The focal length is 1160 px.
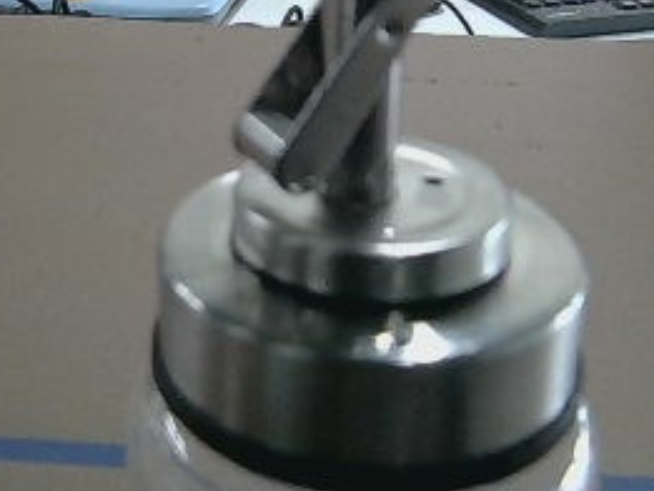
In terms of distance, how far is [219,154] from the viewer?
1.787ft

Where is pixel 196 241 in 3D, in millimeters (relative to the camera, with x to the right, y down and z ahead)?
(-15, 0, 137)

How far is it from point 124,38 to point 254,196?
22.22 inches

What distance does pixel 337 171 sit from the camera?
0.13 metres

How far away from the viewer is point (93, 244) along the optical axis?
46.2 centimetres

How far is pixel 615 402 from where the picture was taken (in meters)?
0.40

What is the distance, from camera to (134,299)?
16.91 inches

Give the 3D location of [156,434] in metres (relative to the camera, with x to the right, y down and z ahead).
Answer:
(-0.020, 0.023, 0.140)

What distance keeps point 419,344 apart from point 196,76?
522mm

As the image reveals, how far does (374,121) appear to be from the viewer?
12.9 cm

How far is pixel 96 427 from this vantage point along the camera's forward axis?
0.37 meters

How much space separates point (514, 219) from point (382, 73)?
0.089 ft

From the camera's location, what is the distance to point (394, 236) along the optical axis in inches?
5.04

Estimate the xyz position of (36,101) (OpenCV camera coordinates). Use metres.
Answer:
(-0.150, -0.074, 0.583)

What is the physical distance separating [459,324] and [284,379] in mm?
20

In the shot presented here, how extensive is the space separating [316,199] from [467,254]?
0.060 feet

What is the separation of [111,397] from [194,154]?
188 mm

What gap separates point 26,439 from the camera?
358mm
